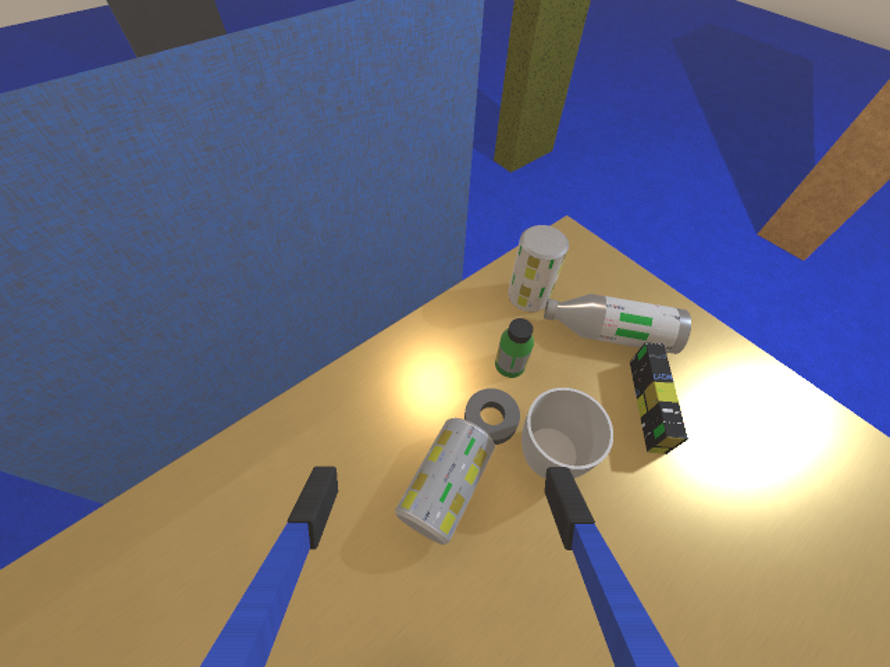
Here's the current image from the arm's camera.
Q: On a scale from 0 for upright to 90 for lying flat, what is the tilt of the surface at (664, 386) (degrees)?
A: 89
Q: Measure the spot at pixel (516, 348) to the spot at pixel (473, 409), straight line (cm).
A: 9.6
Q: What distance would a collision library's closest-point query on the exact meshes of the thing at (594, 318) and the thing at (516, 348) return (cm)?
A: 5.8
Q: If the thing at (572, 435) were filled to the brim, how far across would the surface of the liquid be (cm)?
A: 8.4
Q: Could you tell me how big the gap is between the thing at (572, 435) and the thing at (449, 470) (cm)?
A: 3.2
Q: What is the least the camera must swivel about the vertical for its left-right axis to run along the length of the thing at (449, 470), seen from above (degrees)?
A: 61
